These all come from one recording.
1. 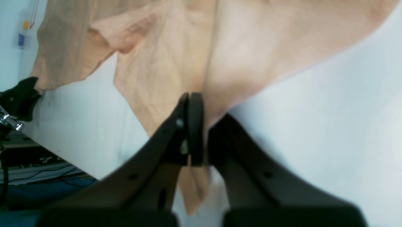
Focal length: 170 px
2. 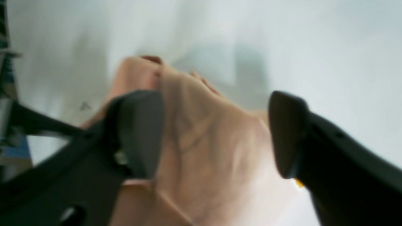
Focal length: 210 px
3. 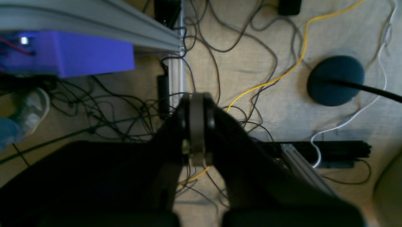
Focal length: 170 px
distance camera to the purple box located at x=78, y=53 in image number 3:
15.6 cm
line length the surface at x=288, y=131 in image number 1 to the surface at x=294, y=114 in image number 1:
1.1 cm
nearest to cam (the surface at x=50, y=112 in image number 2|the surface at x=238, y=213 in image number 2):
The surface at x=238, y=213 in image number 2
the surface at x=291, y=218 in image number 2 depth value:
21.0 cm
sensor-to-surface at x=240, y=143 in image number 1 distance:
7.4 cm
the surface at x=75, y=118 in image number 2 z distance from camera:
32.3 cm
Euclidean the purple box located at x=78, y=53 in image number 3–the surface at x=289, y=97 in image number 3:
77.0 cm
